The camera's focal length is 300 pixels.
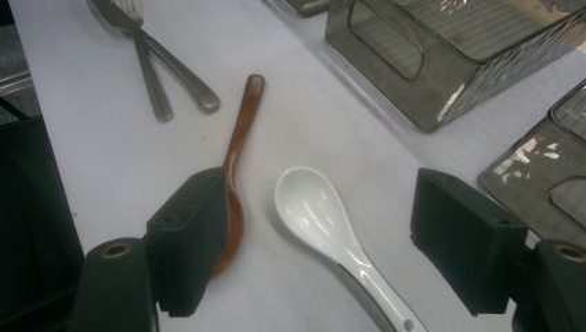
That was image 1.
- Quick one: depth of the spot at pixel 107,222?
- 199 millimeters.
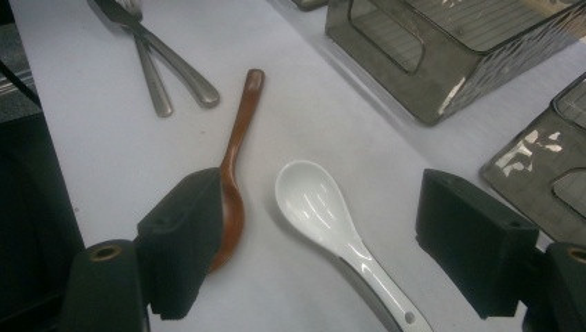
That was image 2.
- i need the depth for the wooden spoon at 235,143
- 223 millimeters.
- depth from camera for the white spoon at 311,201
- 199 millimeters.
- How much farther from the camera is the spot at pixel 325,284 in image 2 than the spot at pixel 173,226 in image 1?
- 119 millimeters.
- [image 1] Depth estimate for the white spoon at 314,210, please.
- 198 millimeters.
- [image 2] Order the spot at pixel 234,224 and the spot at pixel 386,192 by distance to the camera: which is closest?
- The spot at pixel 234,224.
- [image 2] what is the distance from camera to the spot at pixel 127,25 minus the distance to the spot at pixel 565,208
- 100 millimeters.
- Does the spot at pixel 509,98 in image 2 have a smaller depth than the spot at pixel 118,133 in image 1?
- No.
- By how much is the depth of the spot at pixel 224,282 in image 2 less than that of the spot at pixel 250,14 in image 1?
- 145 millimeters.
